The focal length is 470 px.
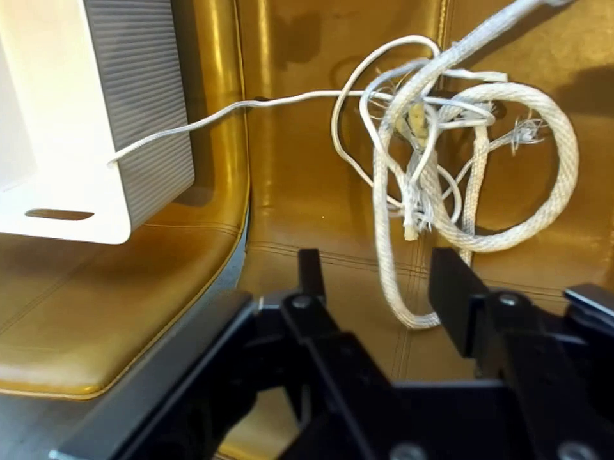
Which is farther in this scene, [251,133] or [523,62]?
[251,133]

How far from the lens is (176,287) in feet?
1.691

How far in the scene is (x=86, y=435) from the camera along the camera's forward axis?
0.080 m

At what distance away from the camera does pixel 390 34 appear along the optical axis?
0.494 meters

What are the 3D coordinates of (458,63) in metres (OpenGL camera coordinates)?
(0.154, 0.170, -0.481)

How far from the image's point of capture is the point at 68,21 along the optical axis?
0.584 meters

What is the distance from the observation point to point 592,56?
17.47 inches

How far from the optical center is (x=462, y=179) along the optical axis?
0.522 m

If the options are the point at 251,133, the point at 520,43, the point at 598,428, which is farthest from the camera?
the point at 251,133

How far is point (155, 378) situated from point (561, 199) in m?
0.493

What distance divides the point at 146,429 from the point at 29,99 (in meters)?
0.707

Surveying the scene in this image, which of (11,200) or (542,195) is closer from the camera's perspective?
(542,195)

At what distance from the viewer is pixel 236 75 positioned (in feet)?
1.800

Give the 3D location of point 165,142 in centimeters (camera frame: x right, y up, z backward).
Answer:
(-16.4, 10.2, -54.3)

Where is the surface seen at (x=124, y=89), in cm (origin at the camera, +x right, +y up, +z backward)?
(-18.0, 13.9, -46.0)

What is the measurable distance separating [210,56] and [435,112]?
0.263m

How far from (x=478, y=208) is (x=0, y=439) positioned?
64.7 cm

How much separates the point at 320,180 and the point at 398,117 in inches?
5.10

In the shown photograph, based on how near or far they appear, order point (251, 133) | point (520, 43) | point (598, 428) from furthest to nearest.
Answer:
point (251, 133)
point (520, 43)
point (598, 428)

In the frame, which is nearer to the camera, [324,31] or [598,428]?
[598,428]

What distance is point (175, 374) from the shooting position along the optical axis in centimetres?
9.5

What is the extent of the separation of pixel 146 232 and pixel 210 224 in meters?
0.094

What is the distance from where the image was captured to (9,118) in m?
0.647
